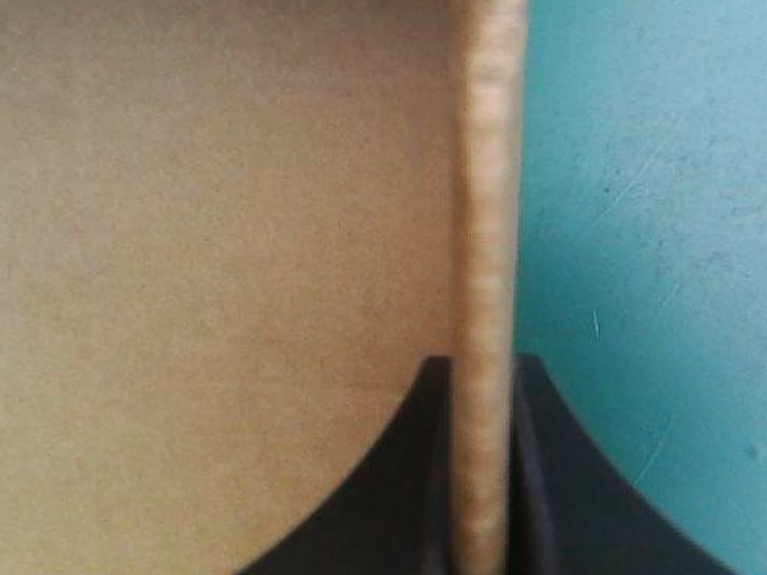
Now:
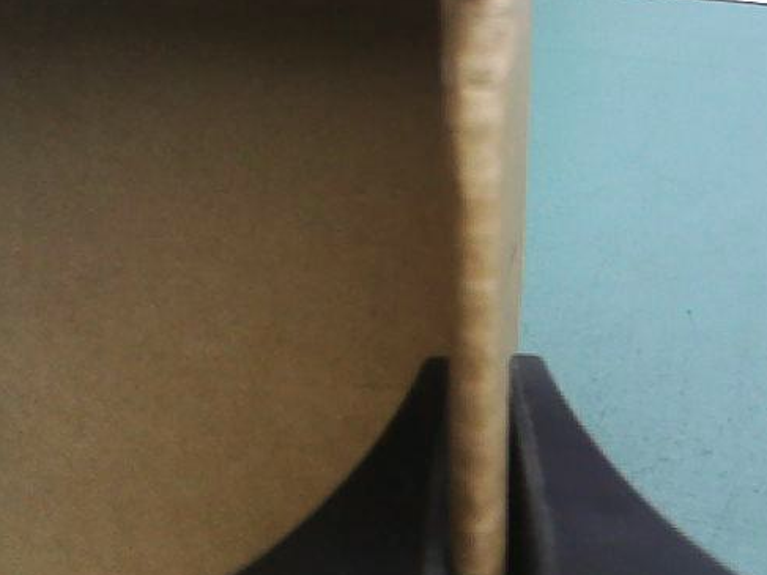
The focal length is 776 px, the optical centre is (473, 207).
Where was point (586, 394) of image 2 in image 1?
[694, 116]
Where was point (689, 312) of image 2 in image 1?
out of view
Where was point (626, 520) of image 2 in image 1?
on the gripper
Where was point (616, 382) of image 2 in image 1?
[735, 105]
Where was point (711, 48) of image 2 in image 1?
out of view
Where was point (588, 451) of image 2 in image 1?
on the gripper
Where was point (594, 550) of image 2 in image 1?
on the gripper
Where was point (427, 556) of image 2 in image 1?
on the gripper
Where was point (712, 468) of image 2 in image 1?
out of view
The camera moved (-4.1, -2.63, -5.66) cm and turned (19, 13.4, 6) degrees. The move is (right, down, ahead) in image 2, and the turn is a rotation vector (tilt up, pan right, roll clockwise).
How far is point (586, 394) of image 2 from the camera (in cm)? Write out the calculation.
Match in image 1: (694, 116)
Lens distortion: small
Without the rotation = (694, 116) rotated by (-19, -13.4, -6) degrees = (510, 363)
Parallax in x = 510 - 586 = -76 px
Pixels from centre = 510 - 473 = 37 px
Depth = (focal length × move right - pixels from centre × move ahead) / parallax = (776 × (-4.1) - 37 × (-5.66)) / (-76) = (-3181.6 - (-209.42)) / (-76) = -2972.18 / (-76) = 39.1 cm
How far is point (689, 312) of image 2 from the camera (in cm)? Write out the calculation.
Match in image 1: out of view, so can't triangulate
Depth by eye ≈ 40.7 cm
